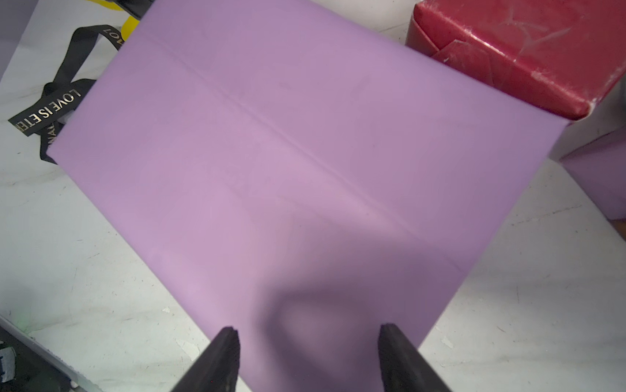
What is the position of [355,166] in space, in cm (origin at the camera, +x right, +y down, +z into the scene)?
(1.9, -1.3, 11.3)

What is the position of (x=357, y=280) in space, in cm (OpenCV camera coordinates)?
(1.8, 3.3, 10.4)

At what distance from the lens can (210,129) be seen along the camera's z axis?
0.135 m

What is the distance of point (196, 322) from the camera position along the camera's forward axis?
116 millimetres

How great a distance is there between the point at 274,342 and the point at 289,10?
162mm

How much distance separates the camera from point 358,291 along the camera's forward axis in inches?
4.05

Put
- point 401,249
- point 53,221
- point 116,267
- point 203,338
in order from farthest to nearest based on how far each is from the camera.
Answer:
point 53,221 > point 116,267 > point 203,338 > point 401,249

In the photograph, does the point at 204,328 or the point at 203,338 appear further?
the point at 203,338

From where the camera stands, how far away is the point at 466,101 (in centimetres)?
11.1

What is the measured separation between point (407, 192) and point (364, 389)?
0.076m

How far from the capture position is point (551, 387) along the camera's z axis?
0.194 m

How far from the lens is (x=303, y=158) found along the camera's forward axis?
119mm

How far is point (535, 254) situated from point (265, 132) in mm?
240

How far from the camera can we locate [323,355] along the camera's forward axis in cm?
10.2

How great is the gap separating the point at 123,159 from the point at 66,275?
0.269 metres

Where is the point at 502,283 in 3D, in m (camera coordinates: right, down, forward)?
(0.161, 0.069, 0.212)

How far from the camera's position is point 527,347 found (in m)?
0.201

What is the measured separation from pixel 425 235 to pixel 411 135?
41mm

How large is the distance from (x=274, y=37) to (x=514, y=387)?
295 mm

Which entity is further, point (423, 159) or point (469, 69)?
point (469, 69)

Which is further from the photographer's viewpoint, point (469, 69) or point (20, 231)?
point (20, 231)

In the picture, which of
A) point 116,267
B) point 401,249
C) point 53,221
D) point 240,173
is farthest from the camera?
point 53,221

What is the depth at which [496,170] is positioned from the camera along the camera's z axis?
103 millimetres
